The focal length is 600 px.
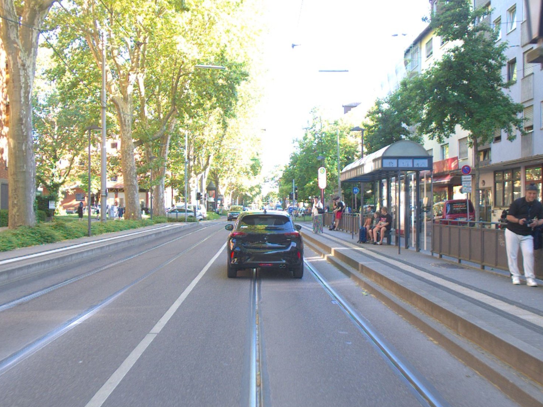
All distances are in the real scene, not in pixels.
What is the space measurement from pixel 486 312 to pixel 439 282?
2967 mm

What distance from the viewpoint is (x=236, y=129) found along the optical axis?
7306 cm

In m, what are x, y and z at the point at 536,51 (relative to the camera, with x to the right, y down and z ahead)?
(2.75, -1.50, 6.23)

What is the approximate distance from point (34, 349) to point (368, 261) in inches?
319

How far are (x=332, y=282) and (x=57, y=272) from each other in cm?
625

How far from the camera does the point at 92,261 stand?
1671 centimetres

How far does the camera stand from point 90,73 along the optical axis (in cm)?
4754

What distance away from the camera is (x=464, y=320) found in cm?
677

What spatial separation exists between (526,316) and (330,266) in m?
9.02

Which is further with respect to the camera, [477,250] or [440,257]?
[440,257]

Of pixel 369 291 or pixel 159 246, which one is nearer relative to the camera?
pixel 369 291

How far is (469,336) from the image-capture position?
6.48m

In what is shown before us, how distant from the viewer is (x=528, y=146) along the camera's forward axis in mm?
30460

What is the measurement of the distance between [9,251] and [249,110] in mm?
58673

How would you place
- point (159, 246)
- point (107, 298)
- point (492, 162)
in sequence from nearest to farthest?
point (107, 298), point (159, 246), point (492, 162)

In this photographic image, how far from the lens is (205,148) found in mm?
75620

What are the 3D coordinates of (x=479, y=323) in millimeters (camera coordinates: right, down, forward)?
(2186, 1205, 6299)

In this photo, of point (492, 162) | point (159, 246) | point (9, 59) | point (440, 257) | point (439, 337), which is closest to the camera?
point (439, 337)

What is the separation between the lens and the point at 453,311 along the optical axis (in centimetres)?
712

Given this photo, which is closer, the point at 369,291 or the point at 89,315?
the point at 89,315

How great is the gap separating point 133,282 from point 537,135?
945 inches

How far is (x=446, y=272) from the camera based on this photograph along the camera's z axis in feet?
36.5

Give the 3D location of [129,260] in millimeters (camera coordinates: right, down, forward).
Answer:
(-4207, 1602, 17770)
